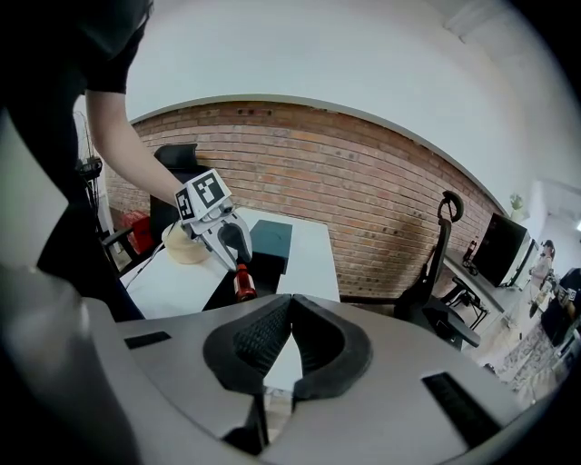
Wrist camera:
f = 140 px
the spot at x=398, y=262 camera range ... 1.011 meters
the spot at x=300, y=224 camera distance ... 0.821 meters
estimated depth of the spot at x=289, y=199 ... 0.903 meters
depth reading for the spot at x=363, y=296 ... 1.194 meters
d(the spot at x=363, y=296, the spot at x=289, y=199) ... 1.186 meters
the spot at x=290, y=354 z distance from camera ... 0.210 meters
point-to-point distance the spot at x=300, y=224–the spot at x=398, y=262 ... 0.965 meters
